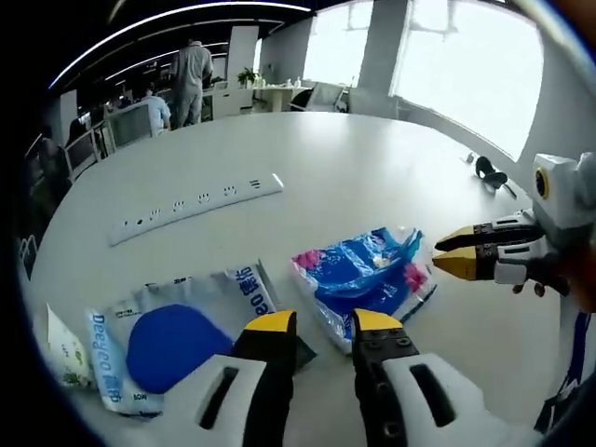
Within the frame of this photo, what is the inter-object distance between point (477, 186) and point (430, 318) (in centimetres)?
56.3

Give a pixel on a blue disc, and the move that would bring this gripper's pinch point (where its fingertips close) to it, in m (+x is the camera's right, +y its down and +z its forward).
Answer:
(167, 339), offset (-0.119, 0.039, -0.019)

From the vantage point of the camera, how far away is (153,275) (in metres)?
0.15

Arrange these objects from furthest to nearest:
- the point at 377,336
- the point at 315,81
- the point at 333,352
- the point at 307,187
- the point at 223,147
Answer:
1. the point at 315,81
2. the point at 223,147
3. the point at 307,187
4. the point at 333,352
5. the point at 377,336

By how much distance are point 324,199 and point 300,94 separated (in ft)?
7.84

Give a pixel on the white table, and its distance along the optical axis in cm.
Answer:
[354,157], 42.6 cm

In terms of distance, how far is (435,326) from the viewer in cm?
15.6

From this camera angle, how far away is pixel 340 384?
117mm

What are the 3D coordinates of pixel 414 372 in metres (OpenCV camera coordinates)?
(0.038, 0.055, 0.054)

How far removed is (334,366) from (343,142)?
20.37 inches

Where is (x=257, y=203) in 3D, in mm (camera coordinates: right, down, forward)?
(-82, -35, 262)

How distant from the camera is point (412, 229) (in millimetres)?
263

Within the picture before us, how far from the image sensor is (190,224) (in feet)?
0.71

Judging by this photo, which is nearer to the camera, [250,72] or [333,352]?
[333,352]

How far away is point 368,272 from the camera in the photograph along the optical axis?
174 millimetres

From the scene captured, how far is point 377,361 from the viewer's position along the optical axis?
0.206 feet

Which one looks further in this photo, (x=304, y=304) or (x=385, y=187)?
(x=385, y=187)

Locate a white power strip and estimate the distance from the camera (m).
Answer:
[195,204], 0.245 m

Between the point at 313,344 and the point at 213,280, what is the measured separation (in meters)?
0.10

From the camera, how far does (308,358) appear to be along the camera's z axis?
4.50 inches
